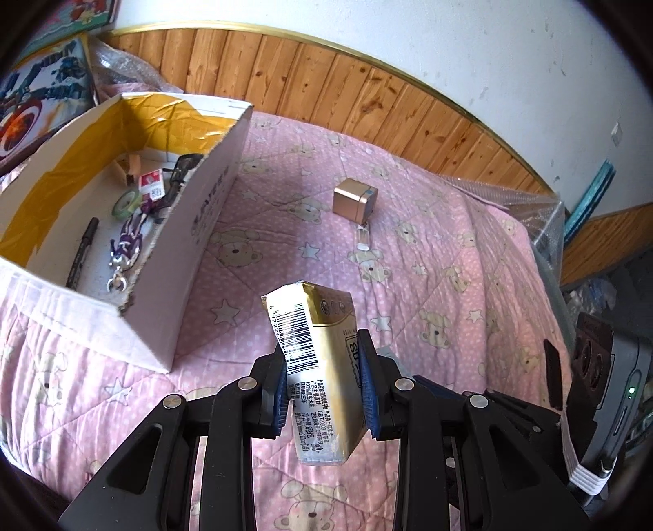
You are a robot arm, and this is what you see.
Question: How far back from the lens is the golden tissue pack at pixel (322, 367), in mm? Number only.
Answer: 86

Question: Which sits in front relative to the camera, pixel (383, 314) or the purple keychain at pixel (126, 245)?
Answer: purple keychain at pixel (126, 245)

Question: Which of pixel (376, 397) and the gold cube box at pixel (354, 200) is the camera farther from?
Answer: gold cube box at pixel (354, 200)

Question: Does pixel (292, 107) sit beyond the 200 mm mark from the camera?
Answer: yes

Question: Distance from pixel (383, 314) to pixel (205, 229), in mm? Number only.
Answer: 219

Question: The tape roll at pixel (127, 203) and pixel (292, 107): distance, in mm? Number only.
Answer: 481

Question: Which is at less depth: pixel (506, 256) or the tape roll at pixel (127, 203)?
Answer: tape roll at pixel (127, 203)

